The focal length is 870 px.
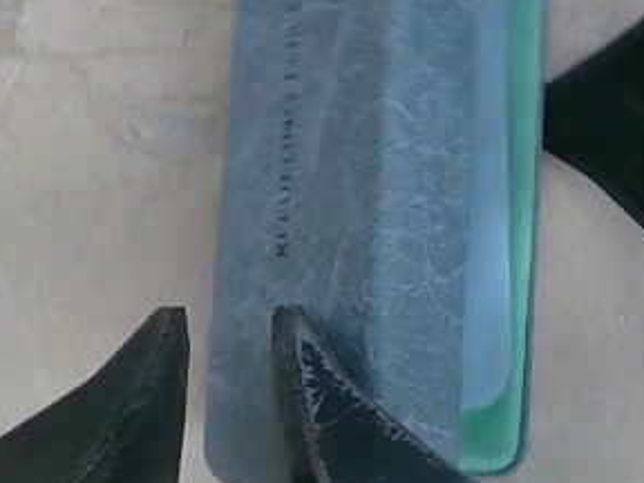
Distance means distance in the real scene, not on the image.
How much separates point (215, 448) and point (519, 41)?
11.7 cm

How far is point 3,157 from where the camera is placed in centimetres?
19.8

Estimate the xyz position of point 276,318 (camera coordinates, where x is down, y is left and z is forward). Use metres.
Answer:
(0.012, 0.008, 0.144)

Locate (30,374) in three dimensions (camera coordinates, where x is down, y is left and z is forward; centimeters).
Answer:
(3.1, 6.7, 19.9)

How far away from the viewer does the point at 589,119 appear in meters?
0.213

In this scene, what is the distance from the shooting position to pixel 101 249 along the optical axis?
0.205 metres

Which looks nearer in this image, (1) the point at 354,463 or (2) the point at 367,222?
(1) the point at 354,463

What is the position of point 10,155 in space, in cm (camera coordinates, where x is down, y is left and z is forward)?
(-2.0, 7.3, 19.9)

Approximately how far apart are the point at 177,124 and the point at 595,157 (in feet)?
0.338

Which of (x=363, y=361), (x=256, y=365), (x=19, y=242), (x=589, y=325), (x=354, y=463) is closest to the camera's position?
(x=354, y=463)

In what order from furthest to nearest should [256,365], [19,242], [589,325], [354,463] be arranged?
[589,325], [19,242], [256,365], [354,463]

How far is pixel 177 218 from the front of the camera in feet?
0.690

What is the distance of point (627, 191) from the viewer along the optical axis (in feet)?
0.682

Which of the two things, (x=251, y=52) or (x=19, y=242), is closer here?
(x=251, y=52)

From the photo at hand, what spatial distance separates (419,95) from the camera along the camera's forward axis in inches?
5.51

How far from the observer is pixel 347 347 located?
140 millimetres

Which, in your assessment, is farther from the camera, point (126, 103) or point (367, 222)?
point (126, 103)

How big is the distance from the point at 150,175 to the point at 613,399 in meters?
0.140

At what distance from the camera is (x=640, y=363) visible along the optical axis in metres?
0.249

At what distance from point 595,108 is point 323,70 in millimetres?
86

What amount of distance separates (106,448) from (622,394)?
19.1 cm

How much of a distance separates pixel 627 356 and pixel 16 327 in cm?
16.3

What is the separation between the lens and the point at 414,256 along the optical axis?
0.458 feet
